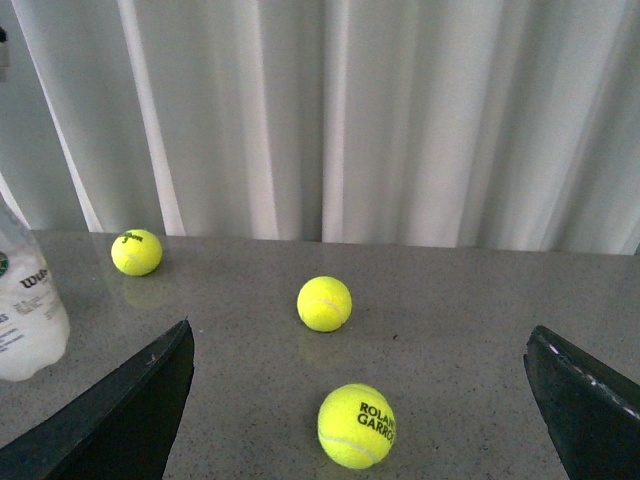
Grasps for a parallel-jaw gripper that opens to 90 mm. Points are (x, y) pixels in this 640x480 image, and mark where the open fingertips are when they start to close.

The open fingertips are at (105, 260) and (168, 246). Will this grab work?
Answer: Yes

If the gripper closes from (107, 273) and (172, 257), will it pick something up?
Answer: No

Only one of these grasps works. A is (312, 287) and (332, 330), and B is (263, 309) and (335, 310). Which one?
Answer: A

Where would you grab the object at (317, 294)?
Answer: [[293, 317], [352, 293]]

